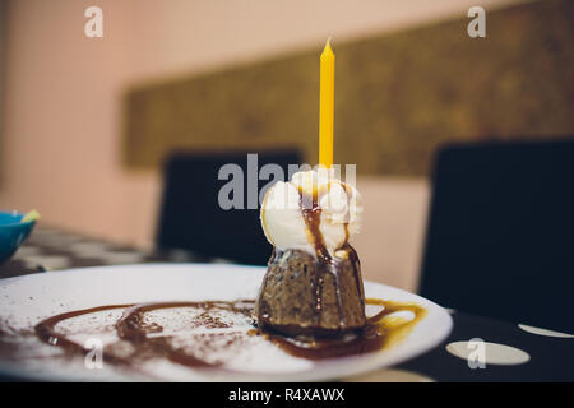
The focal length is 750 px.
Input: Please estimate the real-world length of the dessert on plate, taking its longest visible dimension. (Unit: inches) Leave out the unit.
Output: 3.8
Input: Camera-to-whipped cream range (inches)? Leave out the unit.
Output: 17.4
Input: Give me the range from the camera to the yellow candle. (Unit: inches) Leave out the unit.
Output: 16.0
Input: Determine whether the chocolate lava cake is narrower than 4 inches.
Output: Yep.
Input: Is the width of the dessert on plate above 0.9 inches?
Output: Yep.
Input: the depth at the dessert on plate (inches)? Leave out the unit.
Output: 17.2
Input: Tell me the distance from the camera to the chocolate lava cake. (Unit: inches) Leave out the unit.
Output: 16.9
